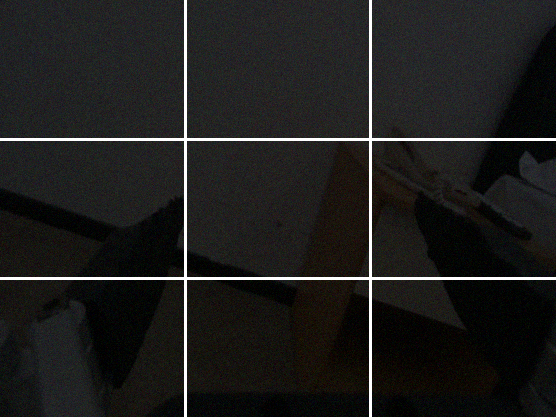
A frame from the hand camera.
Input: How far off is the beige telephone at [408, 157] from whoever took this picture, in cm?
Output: 60.5 cm
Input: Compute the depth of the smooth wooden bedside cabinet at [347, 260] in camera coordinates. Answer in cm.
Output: 57.0 cm
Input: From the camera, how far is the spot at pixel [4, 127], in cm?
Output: 75.0 cm
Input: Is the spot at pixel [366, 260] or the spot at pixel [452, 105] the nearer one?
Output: the spot at pixel [366, 260]
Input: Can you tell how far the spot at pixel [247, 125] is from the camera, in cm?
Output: 76.5 cm
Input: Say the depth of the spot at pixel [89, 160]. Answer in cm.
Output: 78.1 cm
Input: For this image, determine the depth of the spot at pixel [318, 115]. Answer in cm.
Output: 76.1 cm
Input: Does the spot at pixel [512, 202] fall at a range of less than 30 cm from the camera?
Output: no
